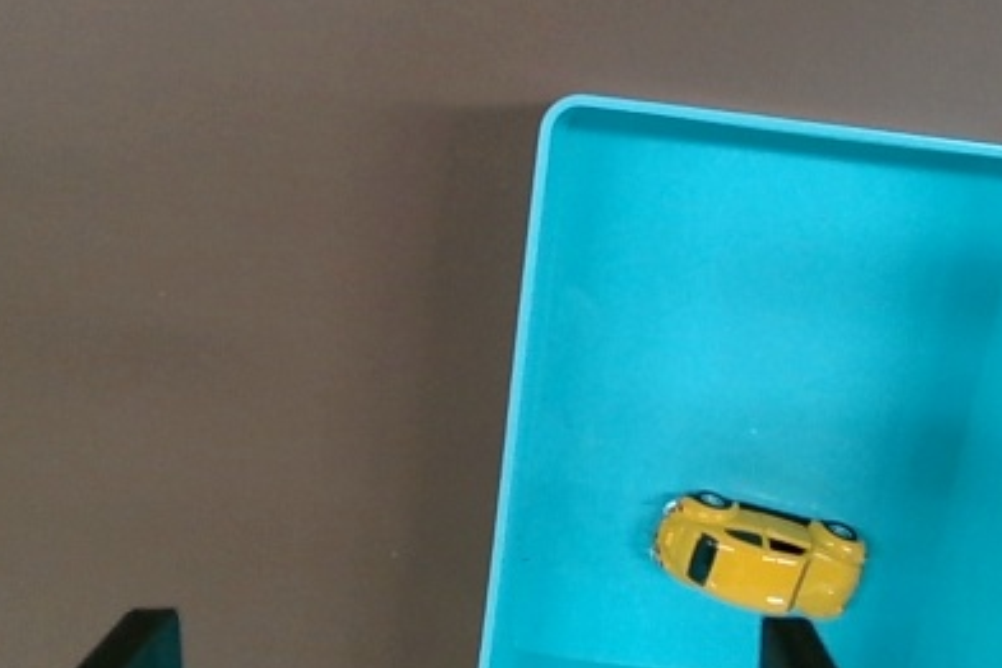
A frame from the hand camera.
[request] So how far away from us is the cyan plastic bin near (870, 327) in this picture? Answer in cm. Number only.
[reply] 48.9
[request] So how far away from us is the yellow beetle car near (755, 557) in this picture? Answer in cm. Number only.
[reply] 48.7
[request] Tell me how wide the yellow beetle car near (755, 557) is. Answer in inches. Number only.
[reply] 1.9
